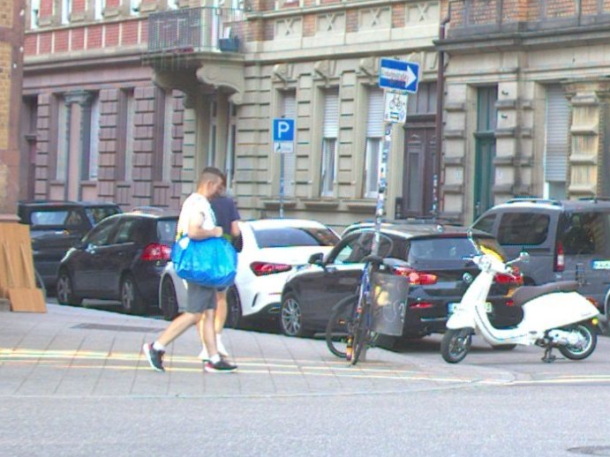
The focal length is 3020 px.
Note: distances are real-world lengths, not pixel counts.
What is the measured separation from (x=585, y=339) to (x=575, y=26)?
19.5 m

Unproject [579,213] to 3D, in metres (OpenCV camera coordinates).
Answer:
(3.88, -0.21, 42.70)

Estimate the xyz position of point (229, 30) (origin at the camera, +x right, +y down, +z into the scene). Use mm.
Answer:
(-1655, -4302, 66252)

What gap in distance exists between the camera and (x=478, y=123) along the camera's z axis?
5428 cm

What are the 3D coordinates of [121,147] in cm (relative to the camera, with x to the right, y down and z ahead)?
(-445, -196, 7398)

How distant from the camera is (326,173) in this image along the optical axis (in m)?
61.2

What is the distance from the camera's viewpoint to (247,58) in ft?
208

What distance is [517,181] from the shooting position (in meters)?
53.3

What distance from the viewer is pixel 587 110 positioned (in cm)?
5101

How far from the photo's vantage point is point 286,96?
2486 inches

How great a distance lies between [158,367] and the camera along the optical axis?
27.1 m

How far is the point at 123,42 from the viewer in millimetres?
73189

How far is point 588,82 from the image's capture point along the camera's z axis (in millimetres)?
50742
